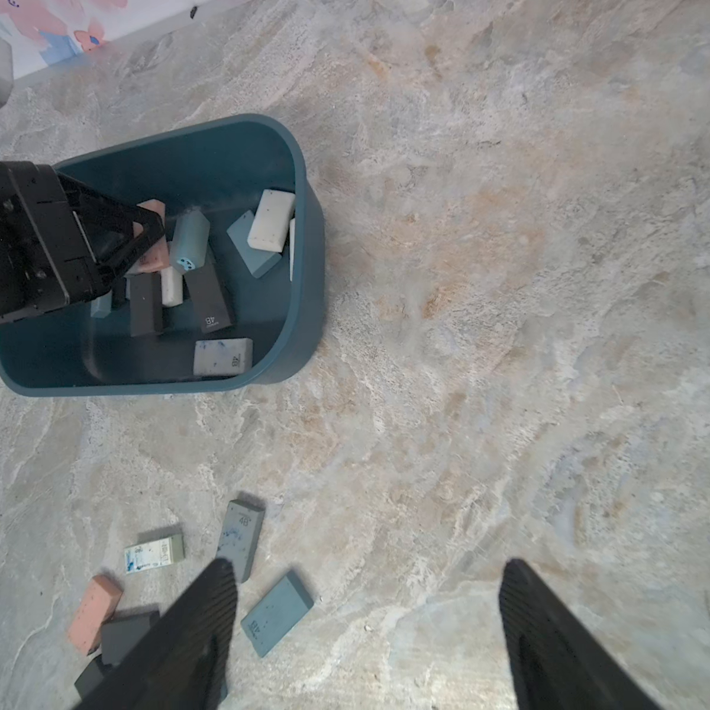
Query: The white eraser seen at column 276, row 205, left or right of the fingertips, and how much, in centimeters? Answer in a sentence.
Result: The left/right displacement of the white eraser seen at column 276, row 205 relative to the tool tip is 7.2 centimeters left.
Query: Is the dark grey eraser seen at column 145, row 299 leftwards compared to the claw? Reply YES or NO.
Result: YES
Query: Please estimate how far the pink eraser seen at column 102, row 593 lies ahead of the gripper tips along its pointing axis. In centimeters, please. Answer in a sentence.
Result: Moving straight along its axis, the tool tip reaches the level of the pink eraser seen at column 102, row 593 after 12.4 centimeters.
Query: How much approach distance remains between the fingertips and the white eraser seen at column 276, row 205, in centimeters? Answer in a sentence.
Result: The forward distance from the fingertips along the tool axis to the white eraser seen at column 276, row 205 is 24.3 centimeters.
Query: Compute the distance from the fingertips to the blue eraser seen at column 287, row 602. In centimeters, please. Answer in a sentence.
Result: The Euclidean distance from the gripper fingertips to the blue eraser seen at column 287, row 602 is 19.0 centimeters.
